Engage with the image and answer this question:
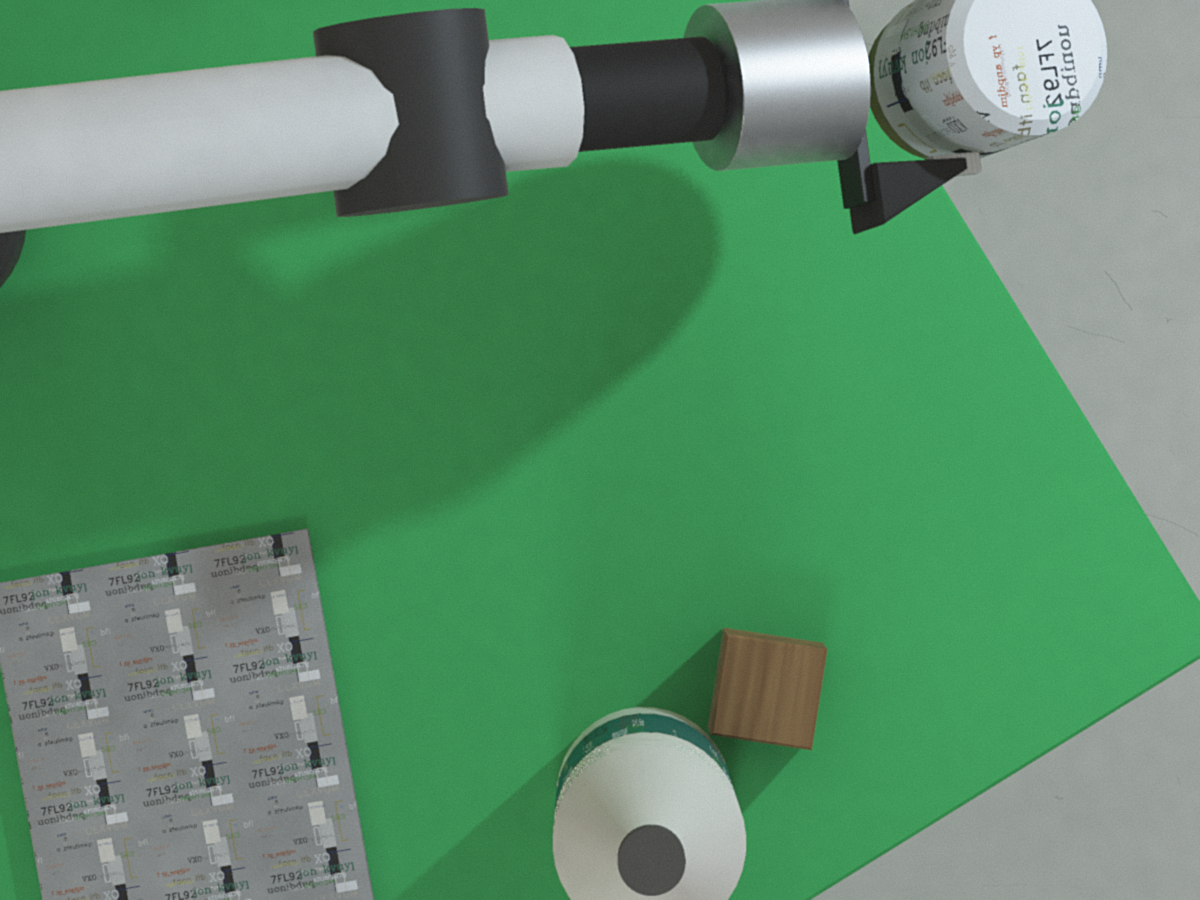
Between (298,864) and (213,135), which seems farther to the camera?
(298,864)

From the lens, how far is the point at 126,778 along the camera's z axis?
7.822 ft

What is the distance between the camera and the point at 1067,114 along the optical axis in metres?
2.131

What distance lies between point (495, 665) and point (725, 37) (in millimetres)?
421

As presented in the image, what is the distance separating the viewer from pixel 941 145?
217.8 cm

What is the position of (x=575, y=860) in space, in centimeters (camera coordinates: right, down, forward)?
(-1.1, 18.5, 214.3)

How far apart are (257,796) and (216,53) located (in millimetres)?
373

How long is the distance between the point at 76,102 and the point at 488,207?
0.448 metres

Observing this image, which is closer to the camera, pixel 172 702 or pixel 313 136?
pixel 313 136

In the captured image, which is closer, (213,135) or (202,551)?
(213,135)

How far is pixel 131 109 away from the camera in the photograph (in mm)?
1979

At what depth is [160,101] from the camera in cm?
198.7

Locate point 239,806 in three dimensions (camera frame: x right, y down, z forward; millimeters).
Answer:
(-181, 179, 2384)

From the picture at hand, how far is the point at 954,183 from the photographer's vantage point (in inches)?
123.81

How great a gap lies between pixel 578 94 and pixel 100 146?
228 millimetres

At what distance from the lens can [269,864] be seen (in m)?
2.385

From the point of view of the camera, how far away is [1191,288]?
314.7 centimetres
